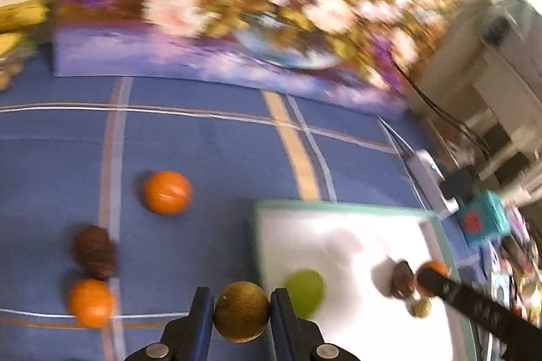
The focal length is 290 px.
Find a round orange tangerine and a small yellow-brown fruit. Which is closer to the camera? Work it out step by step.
Round orange tangerine: pixel (168, 191), depth ≈ 23.7 cm
Small yellow-brown fruit: pixel (242, 310), depth ≈ 11.7 cm
Compare the depths: 11.7 < 23.7
Closer to the camera: small yellow-brown fruit
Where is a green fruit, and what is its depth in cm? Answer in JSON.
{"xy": [305, 290], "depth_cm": 22.6}
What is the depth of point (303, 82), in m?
0.397
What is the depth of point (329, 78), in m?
0.397
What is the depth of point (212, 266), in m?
0.248
